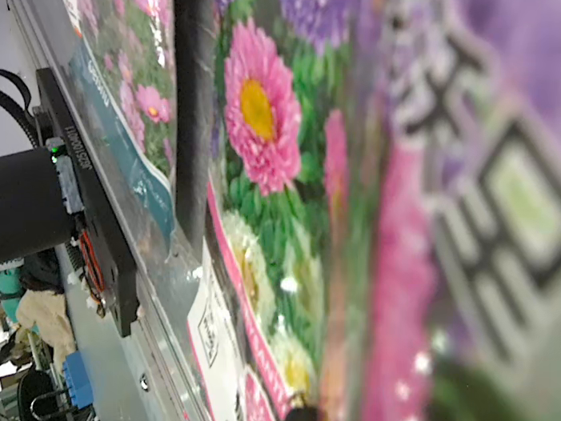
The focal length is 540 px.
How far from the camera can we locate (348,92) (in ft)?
0.256

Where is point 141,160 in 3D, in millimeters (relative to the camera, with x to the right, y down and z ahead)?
(-46, -17, 183)

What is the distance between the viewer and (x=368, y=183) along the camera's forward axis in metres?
0.078

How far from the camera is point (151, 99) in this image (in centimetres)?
15.4

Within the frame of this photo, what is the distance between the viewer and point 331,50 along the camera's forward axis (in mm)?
80

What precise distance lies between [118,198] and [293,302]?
19.9 cm

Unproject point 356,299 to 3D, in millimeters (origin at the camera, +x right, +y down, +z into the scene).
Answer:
(12, 13, 87)

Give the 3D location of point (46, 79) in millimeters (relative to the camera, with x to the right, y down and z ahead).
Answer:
(-167, -90, 387)

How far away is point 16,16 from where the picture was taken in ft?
1.698

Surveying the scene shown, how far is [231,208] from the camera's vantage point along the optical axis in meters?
0.135

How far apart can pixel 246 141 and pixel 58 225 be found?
10.83 inches

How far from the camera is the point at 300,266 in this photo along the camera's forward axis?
0.360 feet

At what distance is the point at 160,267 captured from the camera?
23.4 cm

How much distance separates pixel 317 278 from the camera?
10.4cm

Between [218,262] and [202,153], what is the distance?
30 mm

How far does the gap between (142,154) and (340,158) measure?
108 mm
